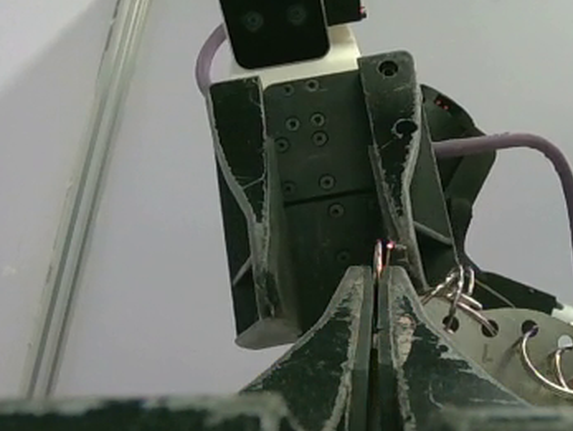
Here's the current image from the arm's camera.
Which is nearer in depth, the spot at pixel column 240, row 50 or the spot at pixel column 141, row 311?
The spot at pixel column 240, row 50

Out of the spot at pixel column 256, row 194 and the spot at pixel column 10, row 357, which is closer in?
The spot at pixel column 256, row 194

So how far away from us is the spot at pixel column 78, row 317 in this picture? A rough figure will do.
Approx. 92 centimeters

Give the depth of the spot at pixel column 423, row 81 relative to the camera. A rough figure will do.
Approx. 80 centimeters

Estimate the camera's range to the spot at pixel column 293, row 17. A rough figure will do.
Approx. 26 centimeters

